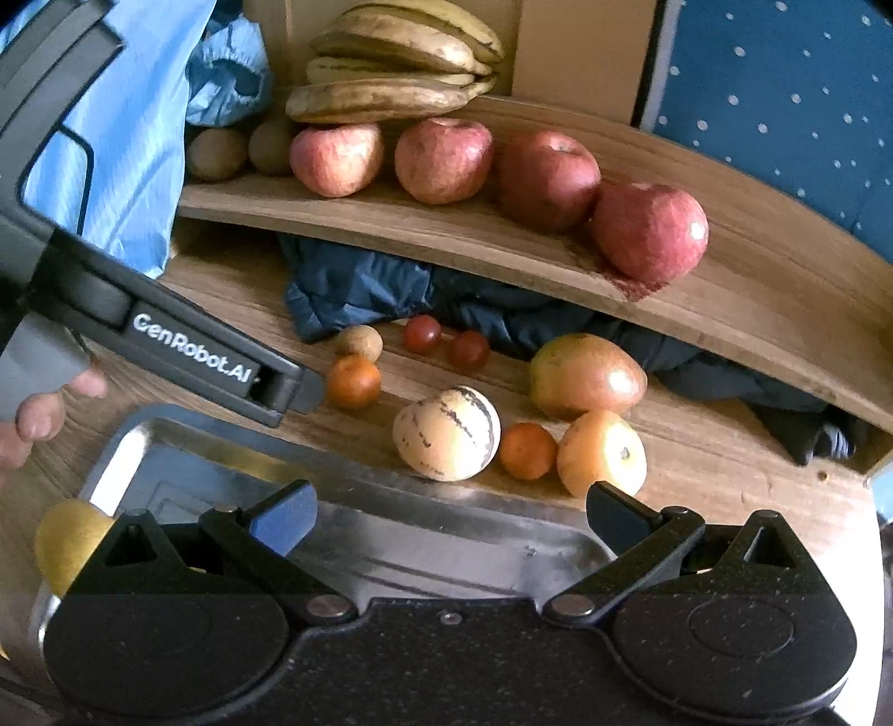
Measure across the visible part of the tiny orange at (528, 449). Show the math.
True size ~ 3.0 cm
Edge pixels: (522, 480), (534, 422)
Size in the image = sqrt((534 - 522)**2 + (480 - 422)**2) = 59 px
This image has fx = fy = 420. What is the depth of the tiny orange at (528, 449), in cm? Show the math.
Depth = focal length * true size / size in the image = 420 * 3.0 / 59 = 21.4 cm
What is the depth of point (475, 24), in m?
0.20
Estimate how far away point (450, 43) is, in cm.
19.2
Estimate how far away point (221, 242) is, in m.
0.35
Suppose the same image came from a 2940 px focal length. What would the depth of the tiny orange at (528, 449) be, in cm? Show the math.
Depth = focal length * true size / size in the image = 2940 * 3.0 / 59 = 149.5 cm
